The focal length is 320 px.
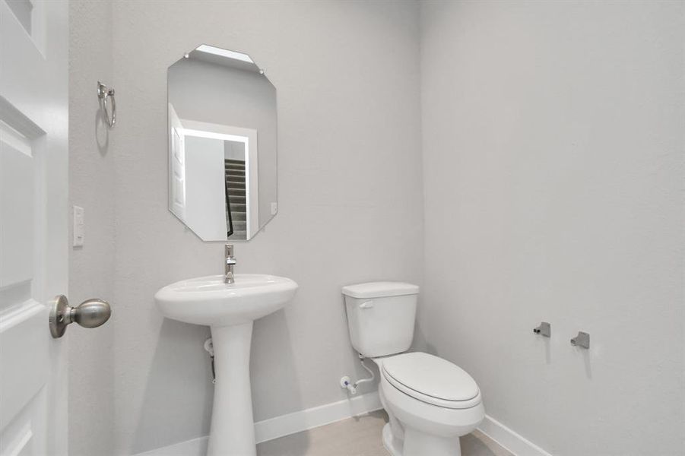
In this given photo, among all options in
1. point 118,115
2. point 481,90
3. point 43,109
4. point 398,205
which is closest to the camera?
point 43,109

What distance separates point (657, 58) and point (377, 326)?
1.47 meters

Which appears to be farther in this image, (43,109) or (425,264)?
(425,264)

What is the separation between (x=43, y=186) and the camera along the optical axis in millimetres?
442

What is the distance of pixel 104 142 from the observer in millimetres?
1211

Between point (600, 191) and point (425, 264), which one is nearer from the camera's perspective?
point (600, 191)

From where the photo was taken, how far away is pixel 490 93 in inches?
62.3

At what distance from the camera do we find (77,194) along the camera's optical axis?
0.95 metres

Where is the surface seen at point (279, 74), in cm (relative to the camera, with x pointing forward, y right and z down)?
(168, -33, -80)

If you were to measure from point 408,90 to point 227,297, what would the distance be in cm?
164

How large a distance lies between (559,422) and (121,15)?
96.5 inches

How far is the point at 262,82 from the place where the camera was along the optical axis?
5.36 ft

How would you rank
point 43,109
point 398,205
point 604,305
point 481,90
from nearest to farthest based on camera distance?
point 43,109, point 604,305, point 481,90, point 398,205

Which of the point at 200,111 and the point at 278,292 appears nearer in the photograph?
the point at 278,292

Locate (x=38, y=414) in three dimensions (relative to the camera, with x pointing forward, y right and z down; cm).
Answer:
(41, -39, 24)

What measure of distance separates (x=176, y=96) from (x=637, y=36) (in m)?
1.78

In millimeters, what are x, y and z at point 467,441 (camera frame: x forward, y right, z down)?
(1546, 603, 1024)

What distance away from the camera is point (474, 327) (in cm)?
167

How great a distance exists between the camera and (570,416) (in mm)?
1242

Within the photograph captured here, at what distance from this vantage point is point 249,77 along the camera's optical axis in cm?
160

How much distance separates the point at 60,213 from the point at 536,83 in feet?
5.40

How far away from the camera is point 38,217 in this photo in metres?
0.43

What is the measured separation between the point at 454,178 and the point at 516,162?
381 mm
